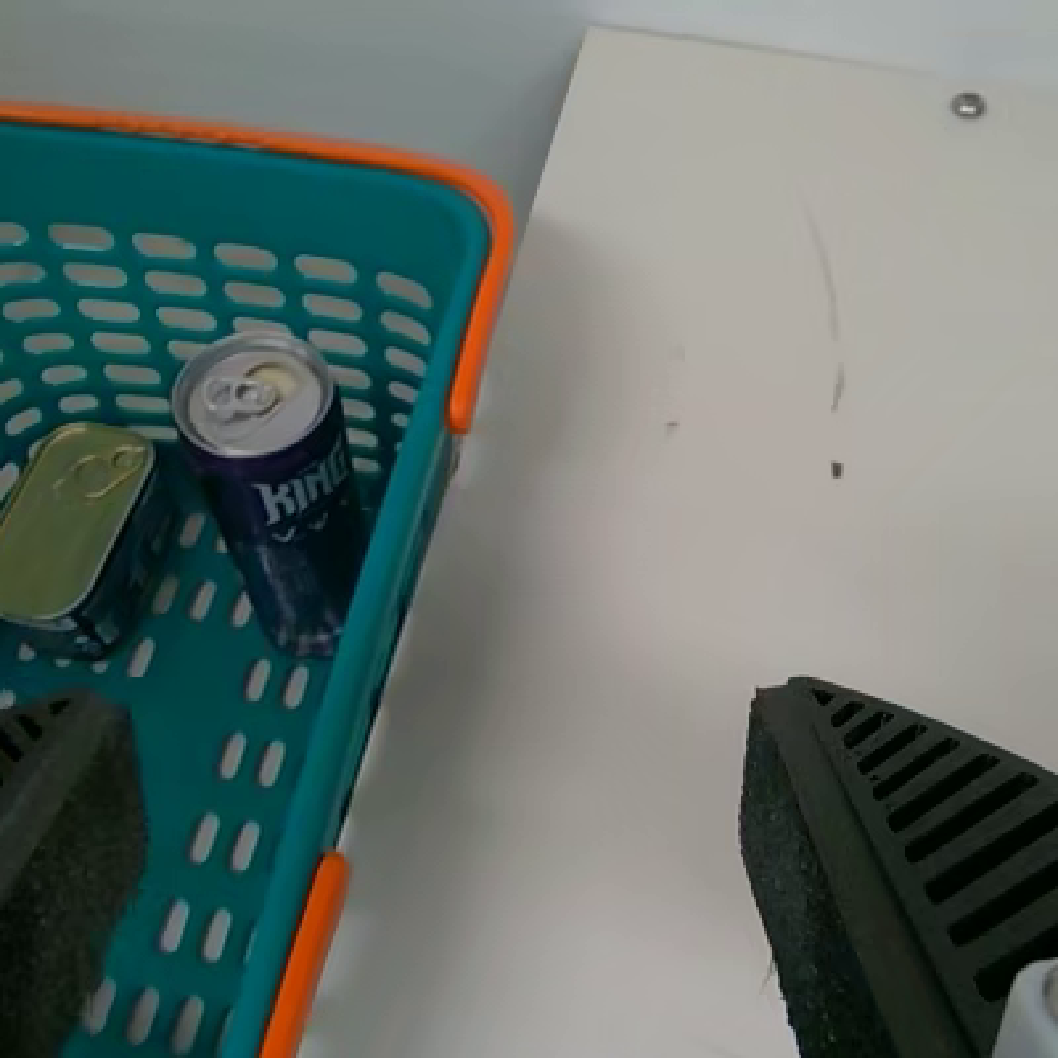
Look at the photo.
- Scanning this image right to left, as in Arabic, would you reach the gold-lidded tin at [70, 556] before or after the centre?
A: after
B: before
- A
- Mirror this picture across its vertical midline: is the gold-lidded tin at [70, 556] now left or right of centre?
A: right
B: left
- A
